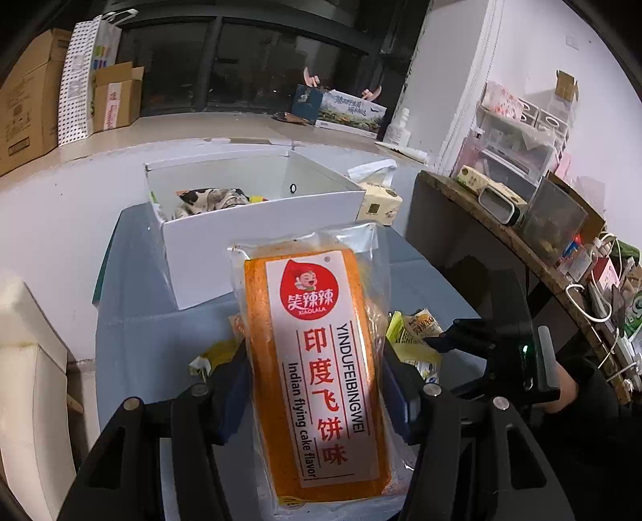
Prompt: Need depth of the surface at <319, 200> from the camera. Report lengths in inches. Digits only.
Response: 11.6

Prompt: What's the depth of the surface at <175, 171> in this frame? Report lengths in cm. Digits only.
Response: 32.0

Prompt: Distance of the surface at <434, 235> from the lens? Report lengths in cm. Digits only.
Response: 106.0

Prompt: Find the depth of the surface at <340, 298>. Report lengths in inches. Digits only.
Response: 4.0

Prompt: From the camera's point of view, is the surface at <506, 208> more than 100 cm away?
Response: no

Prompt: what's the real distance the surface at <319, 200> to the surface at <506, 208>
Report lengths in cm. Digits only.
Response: 59.1

